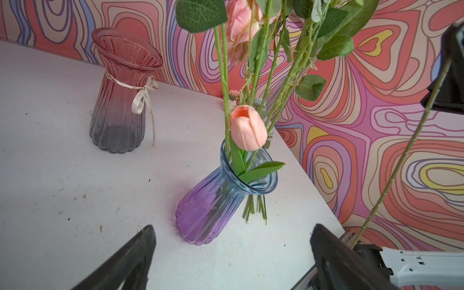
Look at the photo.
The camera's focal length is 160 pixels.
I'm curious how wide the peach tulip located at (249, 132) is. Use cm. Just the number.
3.2
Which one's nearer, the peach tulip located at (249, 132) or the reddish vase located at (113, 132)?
peach tulip
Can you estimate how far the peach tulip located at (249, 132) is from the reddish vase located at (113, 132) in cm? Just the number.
31.5
